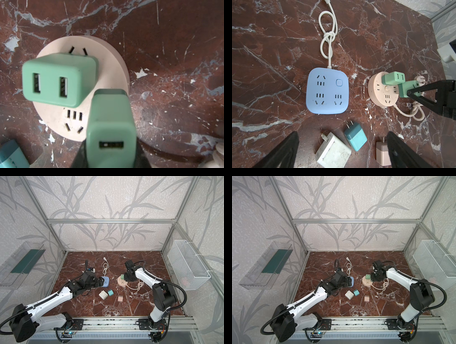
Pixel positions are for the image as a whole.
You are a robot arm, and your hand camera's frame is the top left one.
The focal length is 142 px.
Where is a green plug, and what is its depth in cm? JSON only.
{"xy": [110, 141], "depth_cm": 7.1}
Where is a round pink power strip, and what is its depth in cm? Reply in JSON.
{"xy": [109, 70], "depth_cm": 12.8}
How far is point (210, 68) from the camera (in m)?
0.14
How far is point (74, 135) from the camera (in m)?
0.15
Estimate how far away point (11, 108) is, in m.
0.19
